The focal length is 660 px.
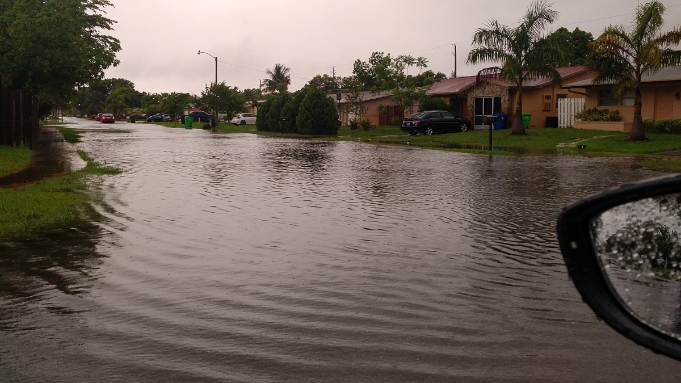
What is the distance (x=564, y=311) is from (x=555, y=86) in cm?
4052

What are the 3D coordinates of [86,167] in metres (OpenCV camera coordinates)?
(-6.91, -0.65, 17.91)

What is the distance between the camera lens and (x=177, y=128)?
2542 inches

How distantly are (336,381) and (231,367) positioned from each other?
69cm

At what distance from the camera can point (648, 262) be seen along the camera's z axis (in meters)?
1.53

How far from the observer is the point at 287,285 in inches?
238

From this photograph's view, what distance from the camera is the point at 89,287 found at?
19.7 feet

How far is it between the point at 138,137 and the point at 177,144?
36.0ft

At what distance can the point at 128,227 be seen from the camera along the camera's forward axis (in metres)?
9.09

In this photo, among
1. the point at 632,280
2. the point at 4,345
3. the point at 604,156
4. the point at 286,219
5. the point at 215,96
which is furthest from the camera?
the point at 215,96

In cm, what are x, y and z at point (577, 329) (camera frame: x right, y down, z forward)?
(175, 101, 484)

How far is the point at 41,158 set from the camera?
2116 centimetres

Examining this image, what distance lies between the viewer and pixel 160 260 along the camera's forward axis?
7.15m

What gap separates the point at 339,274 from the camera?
256 inches

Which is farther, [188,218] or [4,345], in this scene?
[188,218]

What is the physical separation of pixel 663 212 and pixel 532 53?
1382 inches

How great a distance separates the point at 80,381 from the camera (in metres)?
3.88

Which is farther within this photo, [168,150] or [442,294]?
[168,150]

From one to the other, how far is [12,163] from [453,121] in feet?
98.6

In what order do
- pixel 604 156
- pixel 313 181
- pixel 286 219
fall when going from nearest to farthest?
1. pixel 286 219
2. pixel 313 181
3. pixel 604 156

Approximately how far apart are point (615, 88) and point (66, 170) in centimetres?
2497

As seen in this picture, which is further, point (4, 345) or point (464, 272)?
point (464, 272)

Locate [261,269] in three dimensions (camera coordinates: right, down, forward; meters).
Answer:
(-0.81, 0.80, 6.73)
